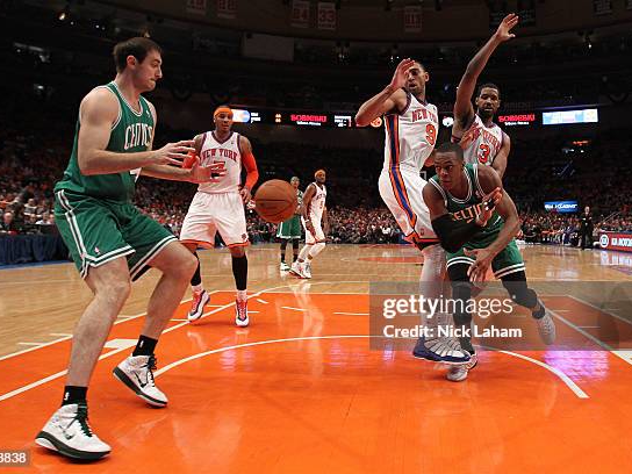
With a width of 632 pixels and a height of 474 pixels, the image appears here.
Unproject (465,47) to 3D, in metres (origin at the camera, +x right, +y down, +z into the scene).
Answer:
(9.17, -11.67, 33.59)

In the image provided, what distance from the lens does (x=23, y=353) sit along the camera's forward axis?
14.2 ft

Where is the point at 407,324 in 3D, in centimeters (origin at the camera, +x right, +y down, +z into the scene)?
(100, 96, 597)

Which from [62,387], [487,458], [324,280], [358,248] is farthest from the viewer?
[358,248]

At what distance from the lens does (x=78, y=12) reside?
27.3 m

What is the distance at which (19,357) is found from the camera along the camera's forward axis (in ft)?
13.8

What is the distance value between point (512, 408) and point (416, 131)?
2335 mm

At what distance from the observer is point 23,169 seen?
22.3 m

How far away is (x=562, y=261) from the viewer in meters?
14.7

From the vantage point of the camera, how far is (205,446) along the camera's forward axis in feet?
8.34

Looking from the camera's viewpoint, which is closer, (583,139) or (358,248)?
(358,248)

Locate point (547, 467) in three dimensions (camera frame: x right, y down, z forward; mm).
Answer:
(980, 975, 2318)

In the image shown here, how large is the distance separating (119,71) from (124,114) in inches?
9.7

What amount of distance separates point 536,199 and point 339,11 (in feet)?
54.8

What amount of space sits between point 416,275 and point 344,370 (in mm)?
7041

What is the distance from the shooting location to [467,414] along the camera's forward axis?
303 centimetres

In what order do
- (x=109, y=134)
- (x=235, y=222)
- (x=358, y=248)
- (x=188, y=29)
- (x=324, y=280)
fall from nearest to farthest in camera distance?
1. (x=109, y=134)
2. (x=235, y=222)
3. (x=324, y=280)
4. (x=358, y=248)
5. (x=188, y=29)

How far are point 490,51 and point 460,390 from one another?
8.11 feet

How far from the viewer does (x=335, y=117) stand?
3588cm

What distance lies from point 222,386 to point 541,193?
112ft

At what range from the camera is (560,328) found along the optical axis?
18.1 feet

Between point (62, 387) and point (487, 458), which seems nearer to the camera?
point (487, 458)

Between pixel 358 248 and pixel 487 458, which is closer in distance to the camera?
pixel 487 458
